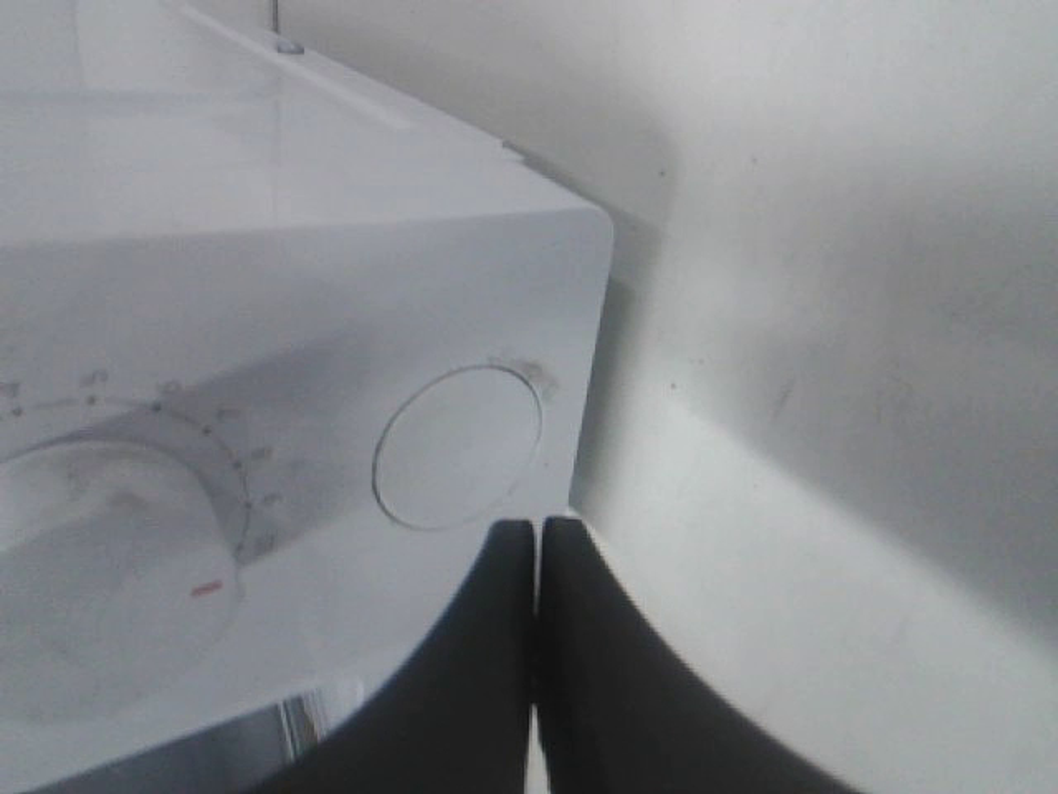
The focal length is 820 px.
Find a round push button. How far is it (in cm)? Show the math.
Location: (458, 449)
Edges: (388, 516), (525, 379)
Size in the image = √((525 − 388)² + (516 − 379)²) = 194 px
True size ≈ 3.5 cm
Depth = focal length × true size / size in the image = 820 × 3.5 / 194 = 14.8 cm
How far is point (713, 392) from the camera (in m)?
0.158
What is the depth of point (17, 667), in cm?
10.5
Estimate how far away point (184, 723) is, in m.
0.147
